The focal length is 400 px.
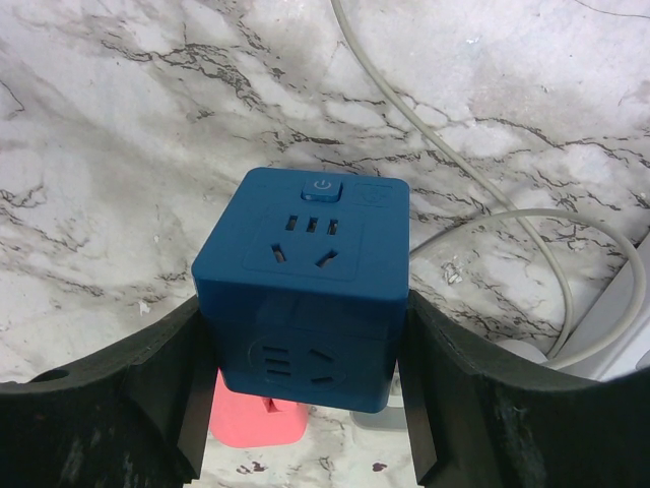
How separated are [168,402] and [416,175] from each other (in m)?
0.127

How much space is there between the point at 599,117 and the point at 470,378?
0.137 m

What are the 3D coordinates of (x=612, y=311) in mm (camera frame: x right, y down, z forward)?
(123, 28, 170)

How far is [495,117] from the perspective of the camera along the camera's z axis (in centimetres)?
15.7

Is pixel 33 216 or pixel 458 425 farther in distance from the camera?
pixel 33 216

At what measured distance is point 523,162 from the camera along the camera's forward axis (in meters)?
0.163

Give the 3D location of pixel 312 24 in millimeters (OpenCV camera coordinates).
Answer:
(-6, -84, 150)

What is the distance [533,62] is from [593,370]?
130 millimetres

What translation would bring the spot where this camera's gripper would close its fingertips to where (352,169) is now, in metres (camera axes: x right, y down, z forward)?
(0.016, -0.053, 0.022)

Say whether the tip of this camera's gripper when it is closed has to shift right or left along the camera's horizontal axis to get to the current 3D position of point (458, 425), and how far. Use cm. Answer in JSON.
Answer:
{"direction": "right", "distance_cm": 3.1}

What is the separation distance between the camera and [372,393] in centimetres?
12.6

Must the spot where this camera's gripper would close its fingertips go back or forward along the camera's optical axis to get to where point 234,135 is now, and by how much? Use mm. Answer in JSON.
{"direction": "forward", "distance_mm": 21}

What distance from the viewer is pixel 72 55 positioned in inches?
6.43

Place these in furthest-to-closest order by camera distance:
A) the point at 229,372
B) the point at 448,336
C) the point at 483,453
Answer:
the point at 229,372
the point at 448,336
the point at 483,453

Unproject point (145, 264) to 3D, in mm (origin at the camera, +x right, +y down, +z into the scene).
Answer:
(-94, 9, 203)

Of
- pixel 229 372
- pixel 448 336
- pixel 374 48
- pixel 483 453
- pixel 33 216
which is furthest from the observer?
pixel 33 216

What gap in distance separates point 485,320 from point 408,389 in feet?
0.296

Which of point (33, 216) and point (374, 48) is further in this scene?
point (33, 216)

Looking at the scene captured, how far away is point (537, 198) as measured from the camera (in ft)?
0.552

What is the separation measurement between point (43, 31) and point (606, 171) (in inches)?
9.33

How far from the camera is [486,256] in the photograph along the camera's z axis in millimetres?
182

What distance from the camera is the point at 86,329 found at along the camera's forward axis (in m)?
0.226

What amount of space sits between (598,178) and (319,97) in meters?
0.119

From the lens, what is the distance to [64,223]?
0.649ft

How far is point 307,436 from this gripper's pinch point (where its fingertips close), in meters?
0.136

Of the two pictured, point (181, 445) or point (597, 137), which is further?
point (597, 137)

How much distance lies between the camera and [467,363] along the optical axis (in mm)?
77
